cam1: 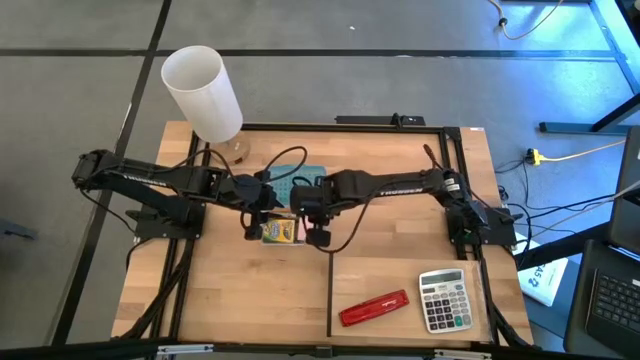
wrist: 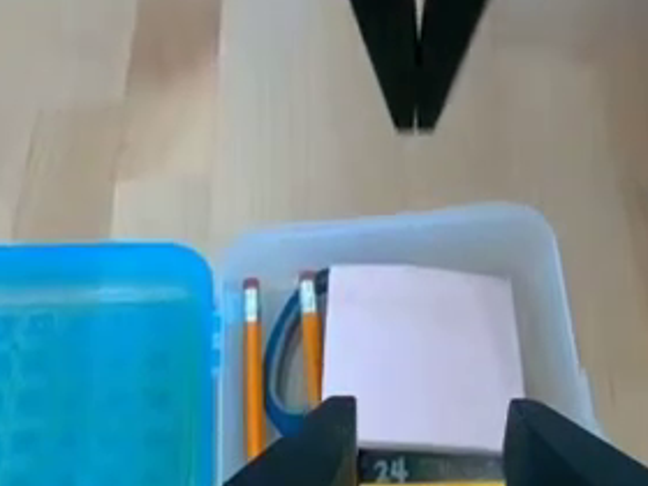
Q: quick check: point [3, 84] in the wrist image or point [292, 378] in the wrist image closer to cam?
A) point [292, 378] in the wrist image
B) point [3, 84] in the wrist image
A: A
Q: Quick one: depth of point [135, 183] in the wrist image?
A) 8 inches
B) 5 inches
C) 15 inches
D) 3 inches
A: C
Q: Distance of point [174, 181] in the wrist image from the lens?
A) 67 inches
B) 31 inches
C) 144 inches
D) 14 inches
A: D
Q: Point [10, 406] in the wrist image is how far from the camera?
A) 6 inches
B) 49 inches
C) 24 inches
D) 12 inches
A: D
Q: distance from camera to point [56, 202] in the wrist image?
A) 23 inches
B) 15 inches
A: B
